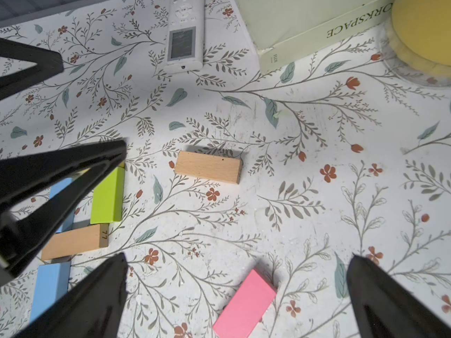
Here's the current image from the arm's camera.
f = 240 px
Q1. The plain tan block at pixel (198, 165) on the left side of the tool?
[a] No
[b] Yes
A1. [b]

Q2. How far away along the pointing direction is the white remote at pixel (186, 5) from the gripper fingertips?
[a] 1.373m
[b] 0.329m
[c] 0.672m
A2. [b]

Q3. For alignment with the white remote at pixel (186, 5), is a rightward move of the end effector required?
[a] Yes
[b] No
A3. [b]

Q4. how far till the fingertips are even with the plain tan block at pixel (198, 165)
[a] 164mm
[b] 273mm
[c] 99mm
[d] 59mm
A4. [a]

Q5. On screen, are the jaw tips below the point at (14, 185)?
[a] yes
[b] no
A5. [a]

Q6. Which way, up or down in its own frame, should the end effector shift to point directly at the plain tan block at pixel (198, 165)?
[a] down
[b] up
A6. [a]

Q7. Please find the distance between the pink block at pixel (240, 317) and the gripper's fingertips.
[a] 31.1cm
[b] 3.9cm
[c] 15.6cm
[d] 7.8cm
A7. [c]

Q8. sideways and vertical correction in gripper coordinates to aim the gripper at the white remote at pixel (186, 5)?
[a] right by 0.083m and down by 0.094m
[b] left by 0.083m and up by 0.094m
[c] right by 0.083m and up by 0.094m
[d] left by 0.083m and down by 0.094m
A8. [b]

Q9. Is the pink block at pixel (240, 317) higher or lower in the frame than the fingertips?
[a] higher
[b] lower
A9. [b]

